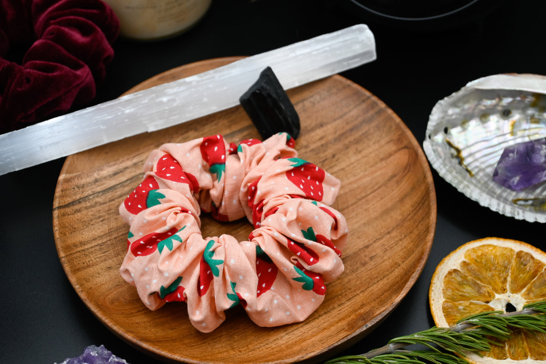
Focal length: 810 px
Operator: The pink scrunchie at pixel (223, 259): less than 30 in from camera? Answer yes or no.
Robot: Yes.
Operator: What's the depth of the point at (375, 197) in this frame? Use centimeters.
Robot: Estimated at 43.0 cm.
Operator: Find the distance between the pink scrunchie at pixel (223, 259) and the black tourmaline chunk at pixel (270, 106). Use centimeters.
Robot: Looks like 9.6 cm.
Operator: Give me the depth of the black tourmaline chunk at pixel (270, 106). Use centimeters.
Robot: Depth: 42.9 cm.
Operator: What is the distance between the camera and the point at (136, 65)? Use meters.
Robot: The point at (136, 65) sits about 0.487 m away.
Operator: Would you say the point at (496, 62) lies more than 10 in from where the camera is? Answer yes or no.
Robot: Yes.
